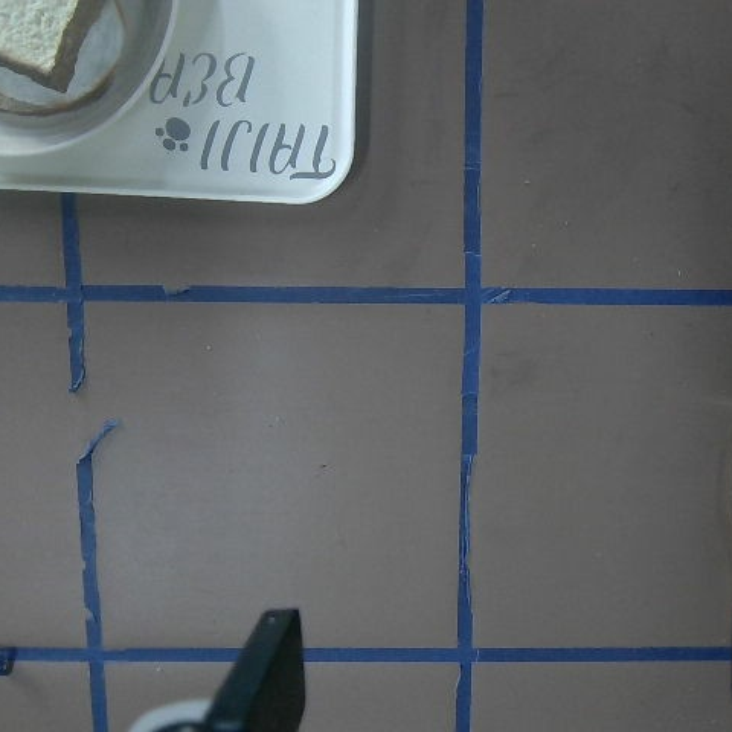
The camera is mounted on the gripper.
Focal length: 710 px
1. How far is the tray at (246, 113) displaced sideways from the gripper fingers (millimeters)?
left by 141 millimeters
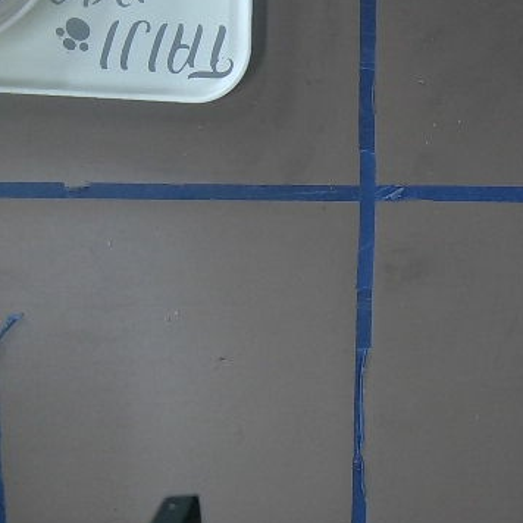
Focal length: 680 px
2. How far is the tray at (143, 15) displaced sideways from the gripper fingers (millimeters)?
left by 141 millimeters
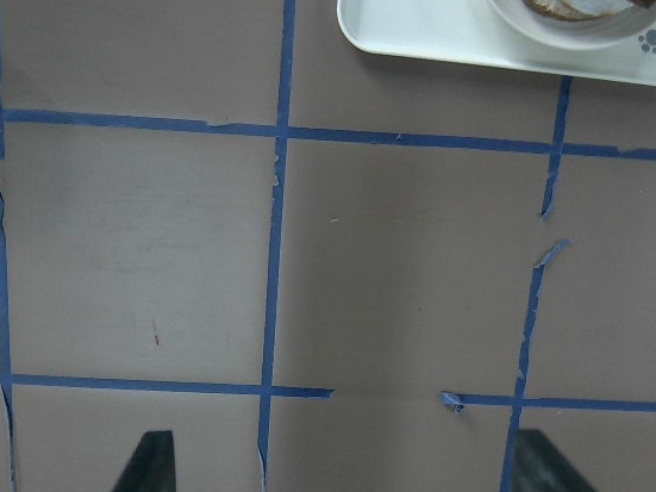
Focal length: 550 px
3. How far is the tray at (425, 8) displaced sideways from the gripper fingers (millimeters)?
right by 96 millimeters
